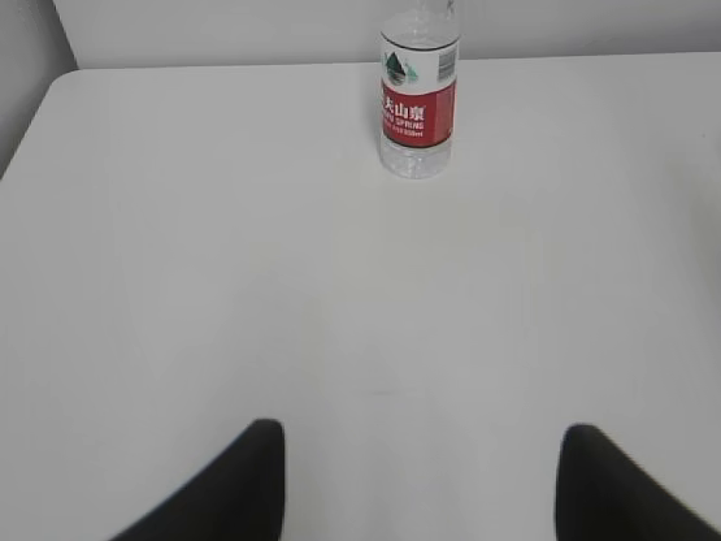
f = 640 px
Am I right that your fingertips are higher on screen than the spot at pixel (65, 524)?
Yes
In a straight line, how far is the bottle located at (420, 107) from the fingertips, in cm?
About 41.7 cm
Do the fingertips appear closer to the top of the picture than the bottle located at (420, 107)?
No
